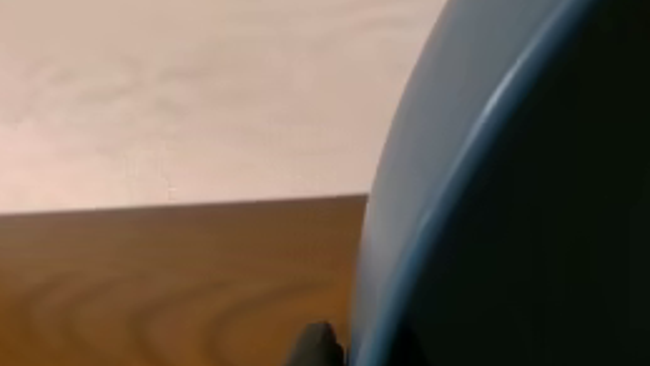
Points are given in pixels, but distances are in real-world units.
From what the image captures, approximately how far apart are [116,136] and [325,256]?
19.7cm

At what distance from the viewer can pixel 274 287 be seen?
1.843 ft

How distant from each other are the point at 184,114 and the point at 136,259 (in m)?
0.199

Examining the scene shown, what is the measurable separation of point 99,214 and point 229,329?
0.907 ft

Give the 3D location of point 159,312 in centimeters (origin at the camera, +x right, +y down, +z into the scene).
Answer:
(-12.6, 9.7, 63.6)

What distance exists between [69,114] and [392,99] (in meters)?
0.297

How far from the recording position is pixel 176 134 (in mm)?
579

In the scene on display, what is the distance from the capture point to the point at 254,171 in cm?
58.6

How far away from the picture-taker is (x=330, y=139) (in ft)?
1.644

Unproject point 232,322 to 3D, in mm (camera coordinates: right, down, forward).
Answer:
(-63, 93, 570)

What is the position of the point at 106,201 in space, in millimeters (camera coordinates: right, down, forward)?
(-205, 16, 772)

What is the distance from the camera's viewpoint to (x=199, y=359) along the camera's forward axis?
57.1 cm

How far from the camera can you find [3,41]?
55.0cm

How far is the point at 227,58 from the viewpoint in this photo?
1.511 feet

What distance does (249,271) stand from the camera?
0.589 metres

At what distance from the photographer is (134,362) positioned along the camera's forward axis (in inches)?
24.34
